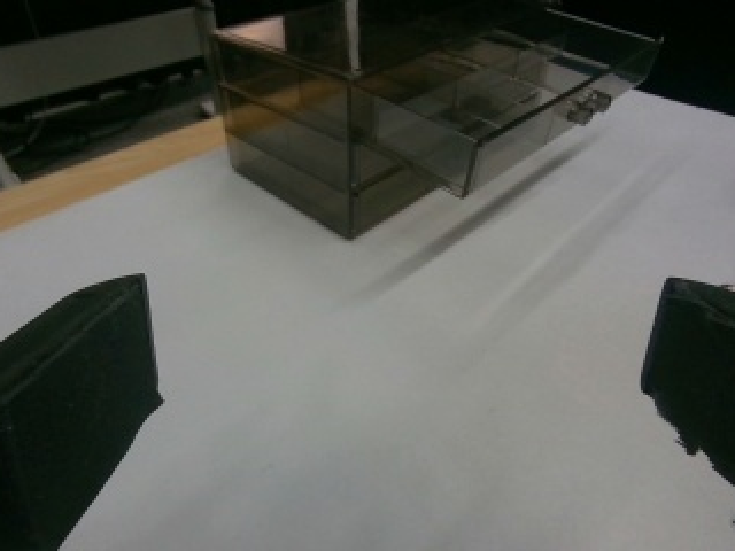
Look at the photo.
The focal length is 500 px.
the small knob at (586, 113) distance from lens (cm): 28.6
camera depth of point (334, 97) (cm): 27.0
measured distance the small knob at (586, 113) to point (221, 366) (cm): 24.4
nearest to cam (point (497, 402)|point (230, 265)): point (497, 402)
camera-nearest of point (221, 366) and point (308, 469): point (308, 469)
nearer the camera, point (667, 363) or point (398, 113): point (667, 363)
